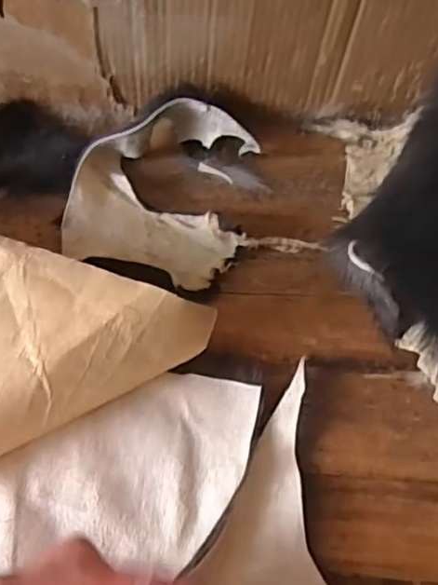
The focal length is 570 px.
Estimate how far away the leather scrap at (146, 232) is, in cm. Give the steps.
Edges: (223, 110), (174, 285)
Actual size ≈ 14.2 cm
Size in pixels = √((223 − 174)² + (285 − 110)²) = 182 px
Distance from the camera = focal length × actual size / size in pixels = 570 × 14.2 / 182 = 44.5 cm
